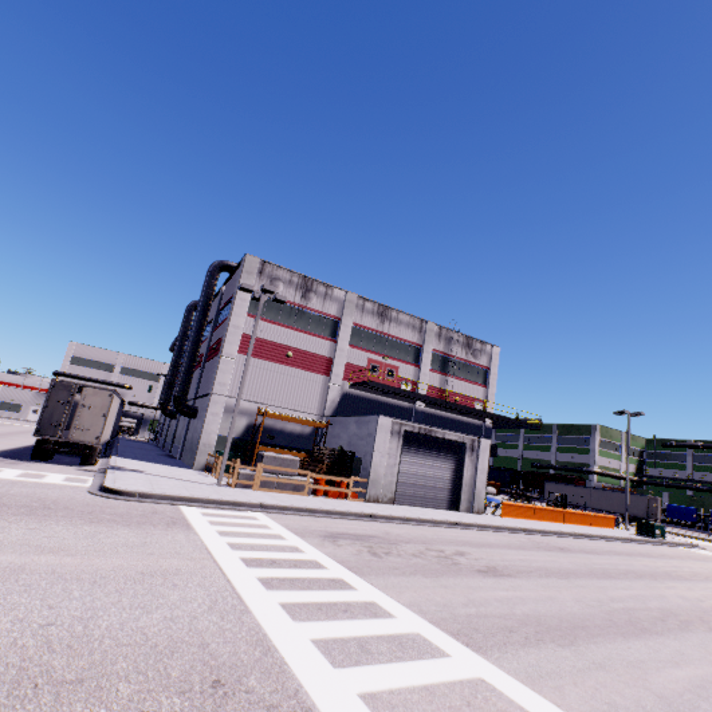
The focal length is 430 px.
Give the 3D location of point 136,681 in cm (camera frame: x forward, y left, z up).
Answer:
(438, 219, -328)

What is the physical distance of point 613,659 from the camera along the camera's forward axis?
6680 millimetres

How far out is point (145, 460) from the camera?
94.9ft

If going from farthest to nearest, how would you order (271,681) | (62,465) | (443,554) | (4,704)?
(62,465) → (443,554) → (271,681) → (4,704)

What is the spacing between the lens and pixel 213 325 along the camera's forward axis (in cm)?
3696

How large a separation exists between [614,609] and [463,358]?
98.9 ft

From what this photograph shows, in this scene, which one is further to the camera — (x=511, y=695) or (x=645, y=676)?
(x=645, y=676)

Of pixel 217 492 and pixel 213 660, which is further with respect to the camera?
pixel 217 492

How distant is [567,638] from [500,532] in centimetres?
1516

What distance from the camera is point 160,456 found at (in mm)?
35307

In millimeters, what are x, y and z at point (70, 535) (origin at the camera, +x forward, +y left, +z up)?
(9385, 6004, -3832)

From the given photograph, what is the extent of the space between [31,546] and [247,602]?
449 cm

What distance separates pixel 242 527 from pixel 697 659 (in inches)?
436

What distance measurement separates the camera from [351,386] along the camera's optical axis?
109 ft

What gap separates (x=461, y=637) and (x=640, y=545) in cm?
2696

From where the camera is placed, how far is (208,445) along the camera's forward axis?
27.9m

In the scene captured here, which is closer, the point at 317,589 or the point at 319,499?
the point at 317,589

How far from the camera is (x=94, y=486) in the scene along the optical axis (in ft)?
53.1

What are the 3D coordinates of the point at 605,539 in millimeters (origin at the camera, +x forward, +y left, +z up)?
(25658, -15587, -11534)

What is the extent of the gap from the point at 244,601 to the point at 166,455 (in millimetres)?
35096

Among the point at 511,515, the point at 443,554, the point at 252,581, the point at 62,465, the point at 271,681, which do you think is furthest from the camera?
the point at 511,515

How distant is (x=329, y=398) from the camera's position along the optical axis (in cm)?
3218

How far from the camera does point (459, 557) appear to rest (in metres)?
13.4
